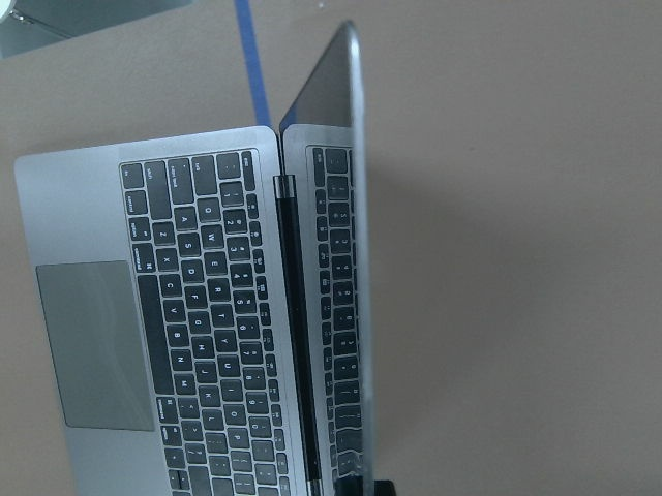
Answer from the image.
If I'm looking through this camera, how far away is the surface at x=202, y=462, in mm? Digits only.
356
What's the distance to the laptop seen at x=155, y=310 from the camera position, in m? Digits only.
0.337
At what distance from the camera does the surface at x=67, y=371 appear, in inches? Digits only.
14.5
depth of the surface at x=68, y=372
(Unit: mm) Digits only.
369
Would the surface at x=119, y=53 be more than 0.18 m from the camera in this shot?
yes
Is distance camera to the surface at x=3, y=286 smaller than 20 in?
yes
